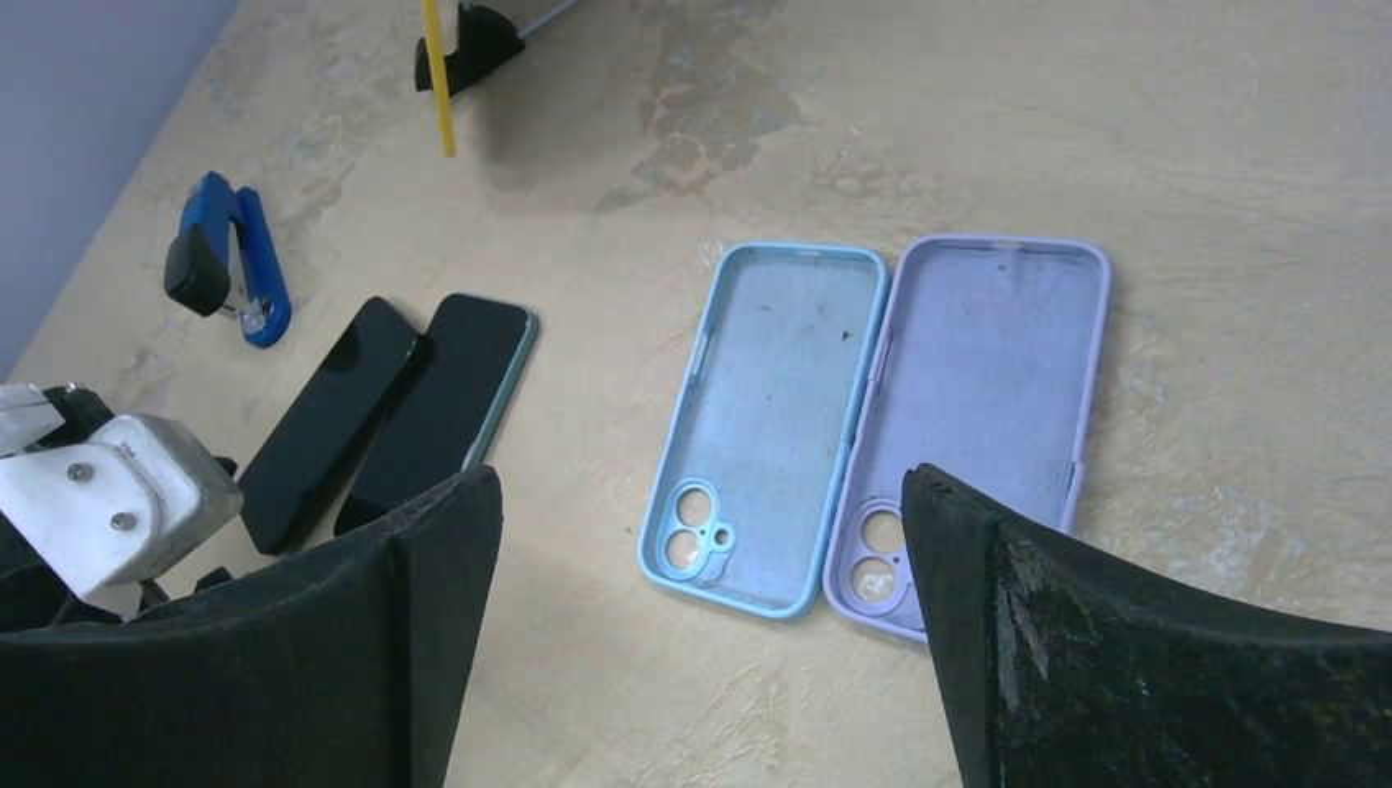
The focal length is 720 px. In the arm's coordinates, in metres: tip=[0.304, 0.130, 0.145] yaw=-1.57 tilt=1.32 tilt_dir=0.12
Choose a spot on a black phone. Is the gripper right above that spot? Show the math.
Black phone: at (329, 419)
Spot straight below the gripper: (861, 574)
Offset right in the picture: about -0.287 m
Offset up in the picture: about 0.103 m
Picture right, in the arm's axes = (cos(yaw), sin(yaw)) = (cos(-1.57), sin(-1.57)) = (0.001, -1.000)
Picture up, in the arm's axes = (-sin(yaw), cos(yaw)) = (1.000, 0.001)
Move = offset right * picture right + offset up * picture up = -0.287 * (0.001, -1.000) + 0.103 * (1.000, 0.001) = (0.103, 0.287) m
Target = tip + move = (0.304, 0.130) + (0.103, 0.287) = (0.407, 0.417) m
Length of the move = sqrt(0.103^2 + 0.287^2) = 0.305 m
Lined up (within 0.02 m)? 0.305 >= 0.02, so no
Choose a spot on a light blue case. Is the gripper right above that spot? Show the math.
Light blue case: at (767, 419)
Spot straight below the gripper: (861, 574)
Offset right in the picture: about -0.032 m
Offset up in the picture: about 0.064 m
Picture right, in the arm's axes = (cos(yaw), sin(yaw)) = (cos(-1.57), sin(-1.57)) = (0.001, -1.000)
Picture up, in the arm's axes = (-sin(yaw), cos(yaw)) = (1.000, 0.001)
Move = offset right * picture right + offset up * picture up = -0.032 * (0.001, -1.000) + 0.064 * (1.000, 0.001) = (0.064, 0.032) m
Target = tip + move = (0.304, 0.130) + (0.064, 0.032) = (0.368, 0.162) m
Length of the move = sqrt(0.064^2 + 0.032^2) = 0.072 m
Lined up (within 0.02 m)? 0.072 >= 0.02, so no
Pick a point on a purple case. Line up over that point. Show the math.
Purple case: at (982, 411)
Spot straight below the gripper: (861, 574)
Offset right in the picture: about 0.050 m
Offset up in the picture: about 0.054 m
Picture right, in the arm's axes = (cos(yaw), sin(yaw)) = (cos(-1.57), sin(-1.57)) = (0.001, -1.000)
Picture up, in the arm's axes = (-sin(yaw), cos(yaw)) = (1.000, 0.001)
Move = offset right * picture right + offset up * picture up = 0.050 * (0.001, -1.000) + 0.054 * (1.000, 0.001) = (0.054, -0.050) m
Target = tip + move = (0.304, 0.130) + (0.054, -0.050) = (0.358, 0.080) m
Length of the move = sqrt(0.054^2 + (-0.050)^2) = 0.074 m
Lined up already (within 0.02 m)? 0.074 >= 0.02, so no
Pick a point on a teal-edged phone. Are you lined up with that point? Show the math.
Teal-edged phone: at (440, 411)
Spot straight below the gripper: (861, 574)
Offset right in the picture: about -0.205 m
Offset up in the picture: about 0.094 m
Picture right, in the arm's axes = (cos(yaw), sin(yaw)) = (cos(-1.57), sin(-1.57)) = (0.001, -1.000)
Picture up, in the arm's axes = (-sin(yaw), cos(yaw)) = (1.000, 0.001)
Move = offset right * picture right + offset up * picture up = -0.205 * (0.001, -1.000) + 0.094 * (1.000, 0.001) = (0.094, 0.205) m
Target = tip + move = (0.304, 0.130) + (0.094, 0.205) = (0.398, 0.335) m
Length of the move = sqrt(0.094^2 + 0.205^2) = 0.226 m
Lined up (within 0.02 m)? 0.226 >= 0.02, so no
